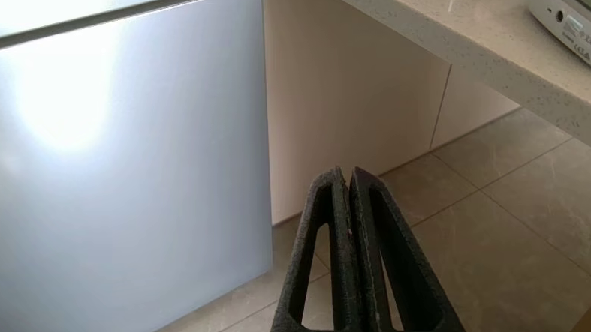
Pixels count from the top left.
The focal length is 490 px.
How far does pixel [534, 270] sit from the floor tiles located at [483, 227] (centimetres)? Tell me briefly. Roughly 18.0 centimetres in a straight line.
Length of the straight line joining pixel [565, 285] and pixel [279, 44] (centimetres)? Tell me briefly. My estimate is 97.5 centimetres.
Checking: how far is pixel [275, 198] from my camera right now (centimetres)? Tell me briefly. 126.6 centimetres, roughly.
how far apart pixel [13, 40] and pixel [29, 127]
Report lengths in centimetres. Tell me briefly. Best guess: 12.7 centimetres.
